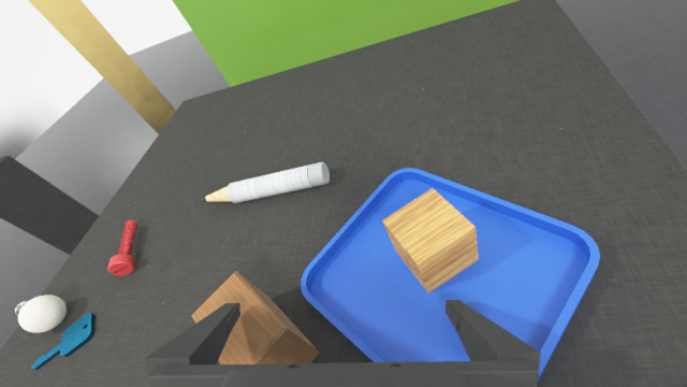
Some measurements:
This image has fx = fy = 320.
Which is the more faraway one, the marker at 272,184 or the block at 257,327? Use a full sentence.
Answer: Depth comparison of the marker at 272,184 and the block at 257,327: the farther is the marker.
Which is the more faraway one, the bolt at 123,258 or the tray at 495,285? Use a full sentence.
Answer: Depth comparison of the bolt at 123,258 and the tray at 495,285: the farther is the bolt.
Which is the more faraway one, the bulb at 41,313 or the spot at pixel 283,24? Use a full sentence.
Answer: Depth comparison of the bulb at 41,313 and the spot at pixel 283,24: the farther is the spot at pixel 283,24.
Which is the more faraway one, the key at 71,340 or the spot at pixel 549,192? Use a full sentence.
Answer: Depth comparison of the key at 71,340 and the spot at pixel 549,192: the farther is the key at 71,340.
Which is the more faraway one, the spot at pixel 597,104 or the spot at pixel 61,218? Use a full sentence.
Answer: Depth comparison of the spot at pixel 597,104 and the spot at pixel 61,218: the farther is the spot at pixel 61,218.
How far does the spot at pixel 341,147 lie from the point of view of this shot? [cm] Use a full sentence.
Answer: The spot at pixel 341,147 is at a depth of 30.0 centimeters.
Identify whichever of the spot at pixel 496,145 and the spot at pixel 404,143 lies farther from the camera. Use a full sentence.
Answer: Of the spot at pixel 496,145 and the spot at pixel 404,143, the more remote from the camera is the spot at pixel 404,143.
